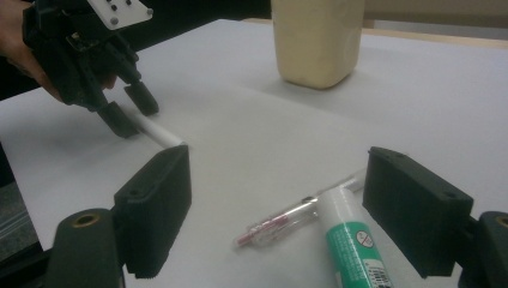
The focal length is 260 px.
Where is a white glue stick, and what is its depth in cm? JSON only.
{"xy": [361, 273], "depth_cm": 12.3}
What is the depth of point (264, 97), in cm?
32.0
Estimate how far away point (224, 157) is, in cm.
24.2
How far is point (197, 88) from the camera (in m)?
0.367
